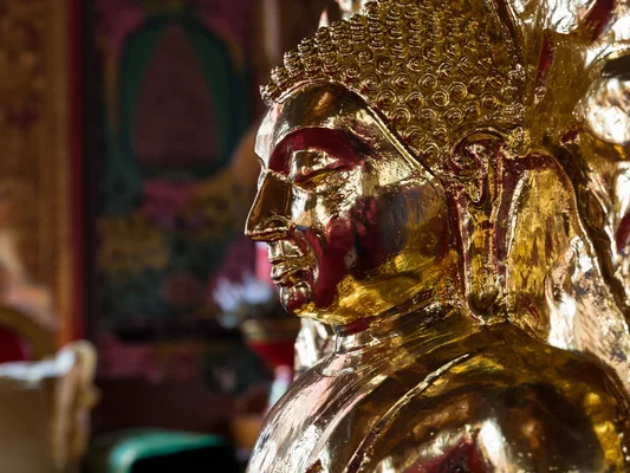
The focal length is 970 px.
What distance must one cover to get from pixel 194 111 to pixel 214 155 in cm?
19

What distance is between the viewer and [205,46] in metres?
3.81

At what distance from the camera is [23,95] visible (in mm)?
3634

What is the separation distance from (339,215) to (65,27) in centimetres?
341

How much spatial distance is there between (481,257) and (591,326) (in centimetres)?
6

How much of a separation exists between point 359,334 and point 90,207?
329 cm

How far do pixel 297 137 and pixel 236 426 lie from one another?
2537 mm

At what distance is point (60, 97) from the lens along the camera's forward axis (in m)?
3.61

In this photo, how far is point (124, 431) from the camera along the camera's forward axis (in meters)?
3.00

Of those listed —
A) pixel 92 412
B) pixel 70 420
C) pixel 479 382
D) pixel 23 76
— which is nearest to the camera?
pixel 479 382

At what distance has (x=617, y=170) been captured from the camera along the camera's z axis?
0.43 metres

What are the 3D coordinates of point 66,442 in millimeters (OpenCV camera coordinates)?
(-607, 505, 2387)

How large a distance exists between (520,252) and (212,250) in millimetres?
3339

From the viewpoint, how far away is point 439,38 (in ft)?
1.54

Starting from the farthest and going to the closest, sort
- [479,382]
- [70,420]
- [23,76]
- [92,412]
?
[23,76]
[92,412]
[70,420]
[479,382]

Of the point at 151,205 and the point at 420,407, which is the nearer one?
the point at 420,407

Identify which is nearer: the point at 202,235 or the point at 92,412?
the point at 92,412

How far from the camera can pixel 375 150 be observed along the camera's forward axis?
46 cm

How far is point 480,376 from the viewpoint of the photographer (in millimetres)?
416

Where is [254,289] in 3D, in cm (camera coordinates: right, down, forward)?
(-14, 12, 227)

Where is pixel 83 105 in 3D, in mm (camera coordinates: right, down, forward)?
(-872, -492, 3676)

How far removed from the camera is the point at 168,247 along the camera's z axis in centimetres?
373
